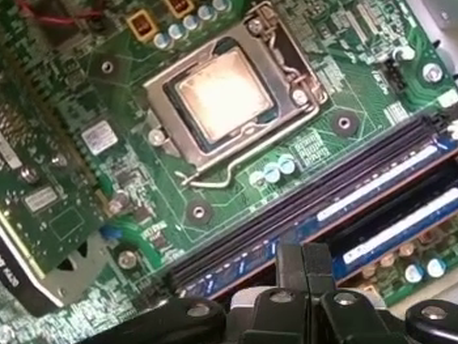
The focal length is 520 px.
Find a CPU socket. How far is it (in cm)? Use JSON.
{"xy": [234, 96], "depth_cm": 22.1}
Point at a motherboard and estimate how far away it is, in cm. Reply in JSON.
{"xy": [190, 79], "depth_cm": 22.1}
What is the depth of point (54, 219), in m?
0.181
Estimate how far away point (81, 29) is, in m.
0.226
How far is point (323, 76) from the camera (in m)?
0.225
